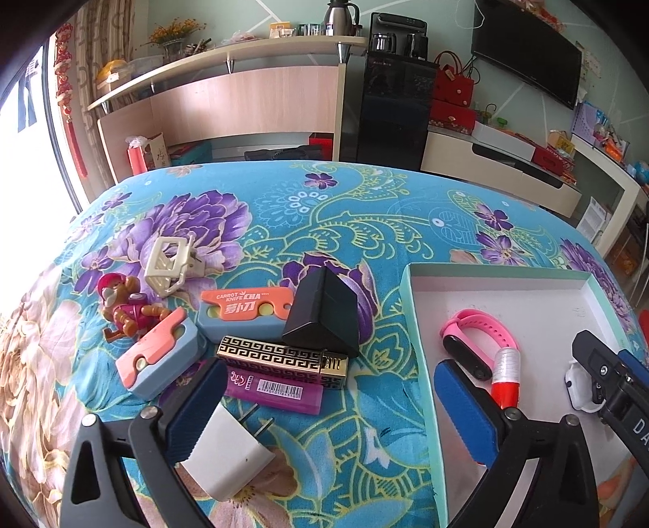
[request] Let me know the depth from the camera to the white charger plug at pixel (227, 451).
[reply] About 0.096 metres
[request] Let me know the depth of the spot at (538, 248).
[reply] About 0.254 metres
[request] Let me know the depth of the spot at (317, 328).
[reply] About 0.133 metres
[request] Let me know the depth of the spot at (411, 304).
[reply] About 0.156 metres
